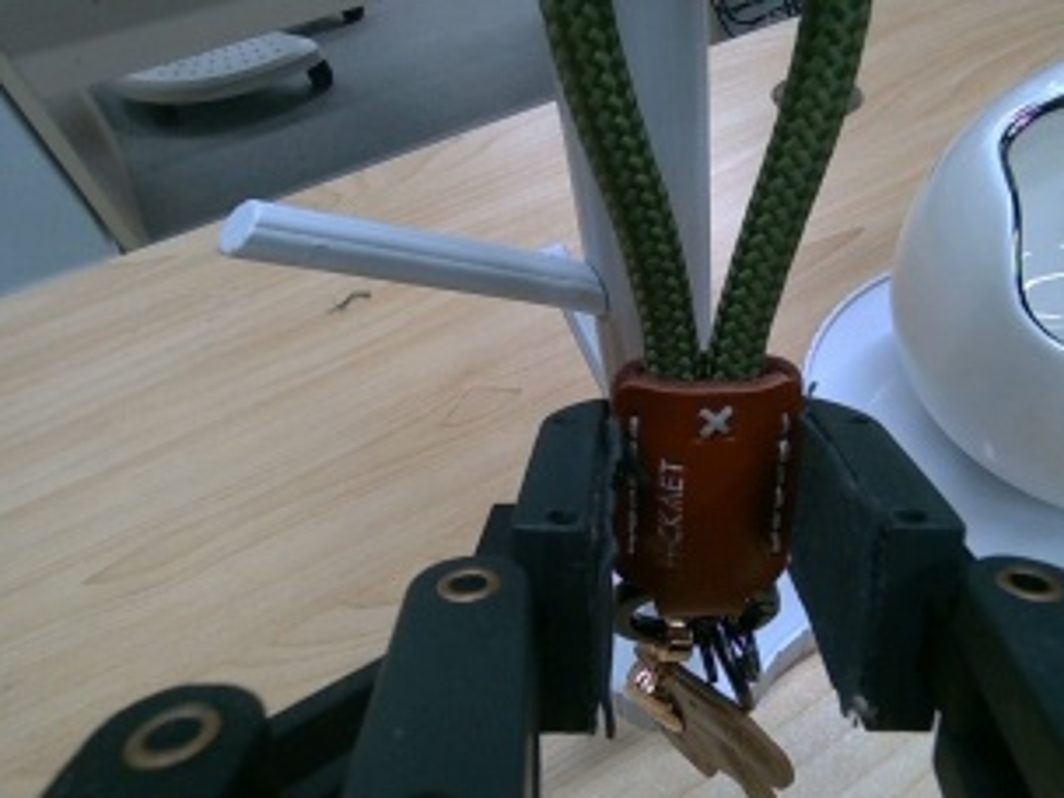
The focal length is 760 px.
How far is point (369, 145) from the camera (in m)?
1.570
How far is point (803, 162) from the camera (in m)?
0.082
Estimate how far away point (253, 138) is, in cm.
161.7
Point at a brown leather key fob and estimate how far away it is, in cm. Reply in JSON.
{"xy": [705, 488], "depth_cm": 9.2}
